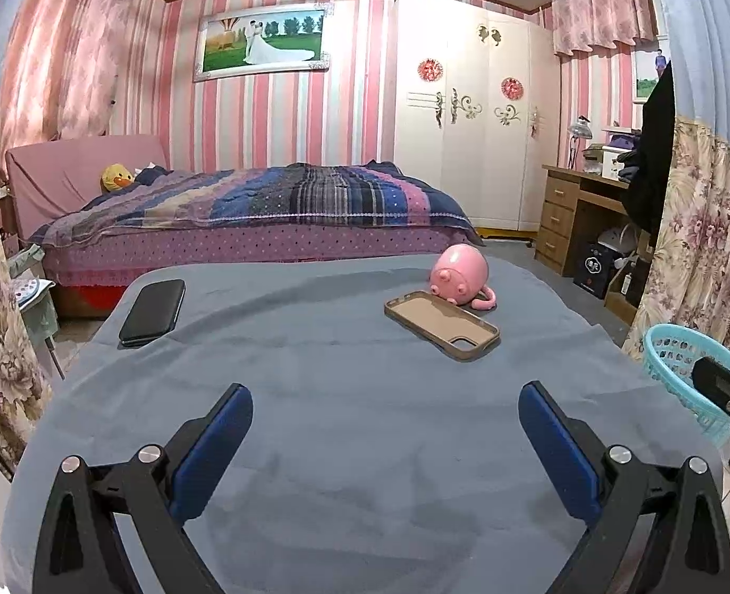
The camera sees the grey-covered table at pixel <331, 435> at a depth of 0.248 metres.
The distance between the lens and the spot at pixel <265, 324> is 0.395 metres.
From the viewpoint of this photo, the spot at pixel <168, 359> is 0.316 metres away.
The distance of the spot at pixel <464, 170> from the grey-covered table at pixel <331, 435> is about 2.658 metres.
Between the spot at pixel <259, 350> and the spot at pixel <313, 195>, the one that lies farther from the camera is the spot at pixel <313, 195>.
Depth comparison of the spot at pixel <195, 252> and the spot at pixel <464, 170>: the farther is the spot at pixel <464, 170>.
